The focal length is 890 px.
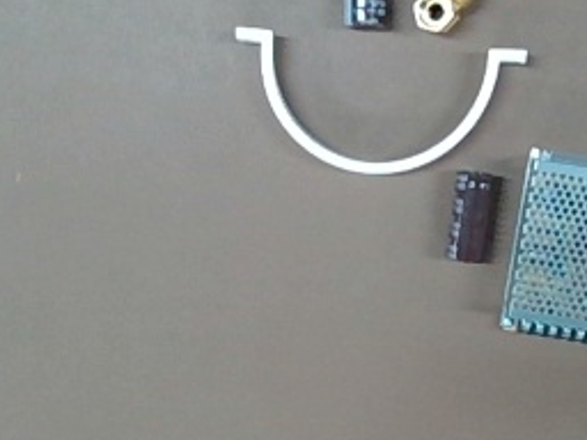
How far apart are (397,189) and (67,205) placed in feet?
0.80

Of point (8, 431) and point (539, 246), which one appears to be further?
point (8, 431)

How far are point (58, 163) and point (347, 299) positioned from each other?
0.23 metres

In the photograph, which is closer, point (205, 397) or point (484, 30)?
point (484, 30)

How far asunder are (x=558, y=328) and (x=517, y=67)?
18.3 cm

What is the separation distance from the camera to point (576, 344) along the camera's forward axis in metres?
0.62

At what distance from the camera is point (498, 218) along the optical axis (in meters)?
0.62

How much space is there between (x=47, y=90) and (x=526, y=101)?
34.2 cm

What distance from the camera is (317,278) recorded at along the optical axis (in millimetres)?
647

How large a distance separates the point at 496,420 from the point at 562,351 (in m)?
0.07

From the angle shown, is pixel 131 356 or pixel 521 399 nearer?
pixel 521 399

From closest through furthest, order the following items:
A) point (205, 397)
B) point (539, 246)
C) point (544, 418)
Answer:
point (539, 246), point (544, 418), point (205, 397)

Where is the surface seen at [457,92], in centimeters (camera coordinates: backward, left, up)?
(-61.4, -11.5, 8.9)

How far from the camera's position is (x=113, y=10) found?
648 mm

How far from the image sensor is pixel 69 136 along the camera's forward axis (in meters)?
0.67

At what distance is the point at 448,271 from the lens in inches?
24.82

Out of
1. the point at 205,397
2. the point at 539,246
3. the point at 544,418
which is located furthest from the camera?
the point at 205,397

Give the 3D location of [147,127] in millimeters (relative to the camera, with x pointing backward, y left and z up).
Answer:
(-654, 102, 66)

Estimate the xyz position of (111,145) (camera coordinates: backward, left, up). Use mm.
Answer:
(-661, 129, 53)

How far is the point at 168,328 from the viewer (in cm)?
67.1

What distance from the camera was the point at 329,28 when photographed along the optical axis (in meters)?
0.62

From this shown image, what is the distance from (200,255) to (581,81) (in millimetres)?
298

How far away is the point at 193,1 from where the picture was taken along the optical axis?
63.8 centimetres
